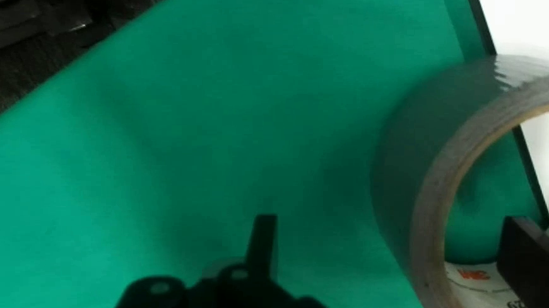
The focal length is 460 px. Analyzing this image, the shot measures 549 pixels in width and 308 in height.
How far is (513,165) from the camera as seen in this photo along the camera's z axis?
7.39 inches

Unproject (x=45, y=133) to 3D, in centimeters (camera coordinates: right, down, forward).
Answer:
(-7.8, -0.7, 16.5)

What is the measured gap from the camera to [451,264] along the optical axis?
0.650 ft

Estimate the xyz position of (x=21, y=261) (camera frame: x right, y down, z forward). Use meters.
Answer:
(-0.094, 0.040, 0.177)

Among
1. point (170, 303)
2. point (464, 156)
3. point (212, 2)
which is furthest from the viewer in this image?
point (212, 2)

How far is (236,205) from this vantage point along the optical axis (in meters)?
0.18

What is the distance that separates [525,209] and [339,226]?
0.273 feet

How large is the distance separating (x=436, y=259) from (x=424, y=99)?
58mm

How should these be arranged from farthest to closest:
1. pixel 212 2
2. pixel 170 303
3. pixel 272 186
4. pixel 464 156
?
pixel 272 186 → pixel 212 2 → pixel 464 156 → pixel 170 303

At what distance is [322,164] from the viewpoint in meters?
0.18

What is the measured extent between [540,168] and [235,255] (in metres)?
0.13

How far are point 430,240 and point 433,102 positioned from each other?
4.9cm

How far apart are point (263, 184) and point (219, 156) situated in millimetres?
20

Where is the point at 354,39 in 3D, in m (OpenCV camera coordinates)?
(0.029, -0.041, 0.166)

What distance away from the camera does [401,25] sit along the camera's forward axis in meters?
0.17

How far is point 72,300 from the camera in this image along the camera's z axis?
184 mm

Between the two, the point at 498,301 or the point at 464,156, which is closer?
the point at 464,156

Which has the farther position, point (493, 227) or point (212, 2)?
point (493, 227)

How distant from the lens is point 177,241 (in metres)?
0.18

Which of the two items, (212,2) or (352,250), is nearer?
(212,2)

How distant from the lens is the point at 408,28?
16.7 centimetres

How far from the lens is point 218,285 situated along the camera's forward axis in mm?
115

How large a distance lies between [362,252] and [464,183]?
0.05m
